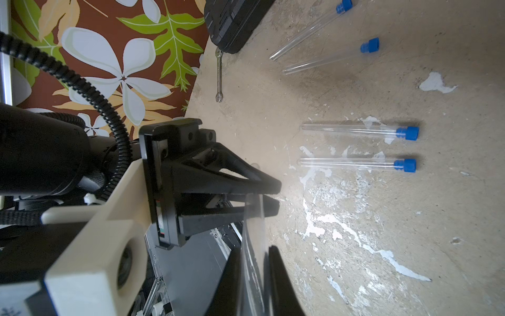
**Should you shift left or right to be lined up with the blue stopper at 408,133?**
right

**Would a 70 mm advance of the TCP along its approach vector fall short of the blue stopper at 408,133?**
yes

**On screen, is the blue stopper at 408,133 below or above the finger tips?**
above

